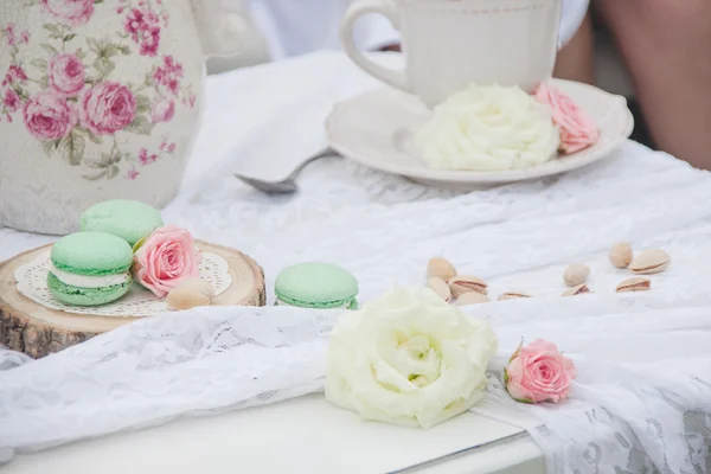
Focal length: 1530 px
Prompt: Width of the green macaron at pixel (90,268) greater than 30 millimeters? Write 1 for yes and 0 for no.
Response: 1

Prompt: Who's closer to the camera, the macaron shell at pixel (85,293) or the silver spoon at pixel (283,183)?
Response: Pretty sure it's the macaron shell.

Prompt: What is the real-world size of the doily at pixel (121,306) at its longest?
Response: around 10.5 centimeters

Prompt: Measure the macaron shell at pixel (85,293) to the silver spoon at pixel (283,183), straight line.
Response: My estimate is 24.9 centimeters.

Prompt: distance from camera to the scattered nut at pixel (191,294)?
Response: 74.2 centimeters from the camera.

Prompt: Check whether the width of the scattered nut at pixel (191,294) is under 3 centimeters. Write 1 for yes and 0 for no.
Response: 1

